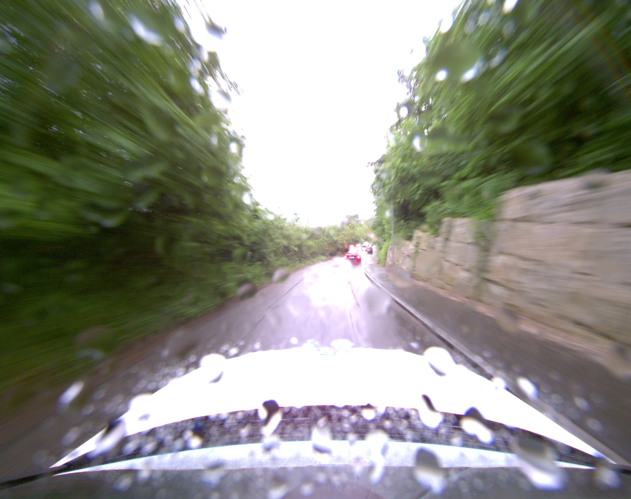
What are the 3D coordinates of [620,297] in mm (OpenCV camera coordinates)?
(3806, 594, 2984)

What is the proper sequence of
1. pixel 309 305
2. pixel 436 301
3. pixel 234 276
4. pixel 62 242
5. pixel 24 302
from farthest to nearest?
pixel 234 276
pixel 309 305
pixel 436 301
pixel 62 242
pixel 24 302

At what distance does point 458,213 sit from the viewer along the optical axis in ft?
25.9

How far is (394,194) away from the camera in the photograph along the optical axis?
16532 millimetres

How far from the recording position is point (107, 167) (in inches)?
126

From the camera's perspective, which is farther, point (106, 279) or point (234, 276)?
point (234, 276)

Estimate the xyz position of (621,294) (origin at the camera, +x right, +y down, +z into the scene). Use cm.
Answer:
(380, 56, 297)

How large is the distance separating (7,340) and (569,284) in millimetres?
7262

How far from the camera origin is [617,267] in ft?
10.0

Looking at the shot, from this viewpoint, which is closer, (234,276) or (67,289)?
(67,289)

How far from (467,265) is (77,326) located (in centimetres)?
801

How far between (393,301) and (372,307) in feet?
3.24

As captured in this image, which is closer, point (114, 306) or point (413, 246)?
point (114, 306)

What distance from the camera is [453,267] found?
24.8 ft

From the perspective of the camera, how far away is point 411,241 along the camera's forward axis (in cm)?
1337

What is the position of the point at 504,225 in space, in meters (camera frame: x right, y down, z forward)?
(4.08, -0.50, 5.25)

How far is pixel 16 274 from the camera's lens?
9.63 ft

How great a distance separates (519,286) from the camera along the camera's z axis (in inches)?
185

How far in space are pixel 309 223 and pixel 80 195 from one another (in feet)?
94.6

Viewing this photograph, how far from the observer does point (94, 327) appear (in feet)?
11.9

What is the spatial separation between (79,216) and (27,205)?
570 mm

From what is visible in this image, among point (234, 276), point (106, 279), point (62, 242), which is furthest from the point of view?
point (234, 276)

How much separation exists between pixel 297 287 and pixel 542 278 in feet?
26.8
